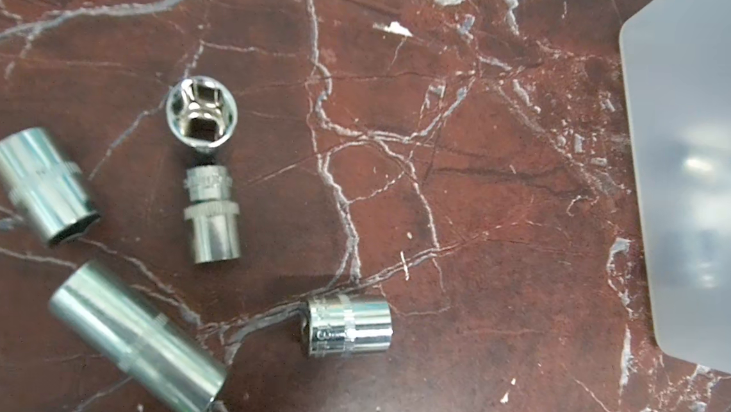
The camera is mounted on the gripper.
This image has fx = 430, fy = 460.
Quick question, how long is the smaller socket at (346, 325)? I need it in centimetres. I'd guess 2.7 cm.
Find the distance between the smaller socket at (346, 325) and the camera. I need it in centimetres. It's about 12.5 cm away.
